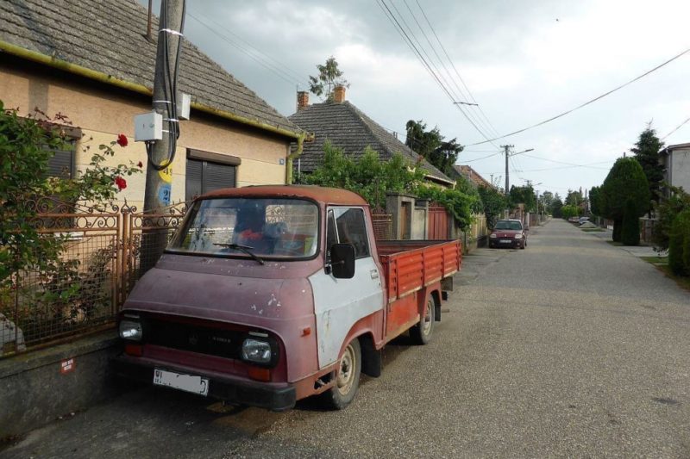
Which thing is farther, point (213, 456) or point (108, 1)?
point (108, 1)

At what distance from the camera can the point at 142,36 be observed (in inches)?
348

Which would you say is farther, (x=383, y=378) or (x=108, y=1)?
(x=108, y=1)

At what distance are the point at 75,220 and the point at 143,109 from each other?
224 cm

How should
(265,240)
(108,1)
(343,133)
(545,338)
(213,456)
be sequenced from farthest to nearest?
(343,133)
(108,1)
(545,338)
(265,240)
(213,456)

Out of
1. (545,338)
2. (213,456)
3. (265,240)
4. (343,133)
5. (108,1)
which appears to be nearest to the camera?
(213,456)

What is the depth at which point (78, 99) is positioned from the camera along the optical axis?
6496 mm

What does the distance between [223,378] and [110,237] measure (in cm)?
215

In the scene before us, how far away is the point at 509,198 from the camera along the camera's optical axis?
41.8 m

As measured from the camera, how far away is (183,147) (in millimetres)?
8109

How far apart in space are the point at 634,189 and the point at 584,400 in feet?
113

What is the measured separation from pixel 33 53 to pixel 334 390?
5.08 meters

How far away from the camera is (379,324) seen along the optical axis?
15.6 feet

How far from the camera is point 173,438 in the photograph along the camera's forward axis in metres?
3.75

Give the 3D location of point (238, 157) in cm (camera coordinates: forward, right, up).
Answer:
(930, -201, 137)

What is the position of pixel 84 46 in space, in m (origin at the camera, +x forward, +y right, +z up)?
(6.90, -3.64, 2.57)

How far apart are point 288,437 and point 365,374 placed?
1350 mm

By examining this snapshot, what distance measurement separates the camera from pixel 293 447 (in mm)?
3627

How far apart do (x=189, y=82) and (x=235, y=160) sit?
157 cm

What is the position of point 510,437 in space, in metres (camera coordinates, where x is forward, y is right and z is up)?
(3.86, 1.29, -1.63)

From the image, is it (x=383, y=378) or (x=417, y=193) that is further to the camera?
(x=417, y=193)

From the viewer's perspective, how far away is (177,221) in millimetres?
5727

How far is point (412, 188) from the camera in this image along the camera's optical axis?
55.0 ft
